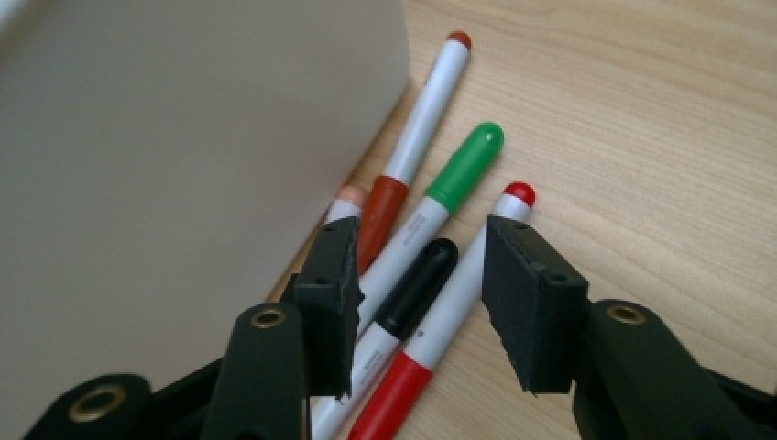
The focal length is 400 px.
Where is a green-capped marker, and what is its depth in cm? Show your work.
Position in the image: (464, 169)
Endpoints: (439, 203), (497, 127)
Apparent span = √((497 − 439)² + (203 − 127)²) = 96 px
Real span ≈ 4.4 cm
Distance = focal length × real span / apparent span = 400 × 4.4 / 96 = 18.3 cm
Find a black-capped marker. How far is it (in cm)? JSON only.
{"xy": [416, 283], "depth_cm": 16.8}
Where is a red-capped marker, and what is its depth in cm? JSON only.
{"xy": [459, 292], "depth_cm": 16.5}
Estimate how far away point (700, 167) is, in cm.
17.4
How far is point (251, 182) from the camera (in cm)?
13.2
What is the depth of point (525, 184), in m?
0.174
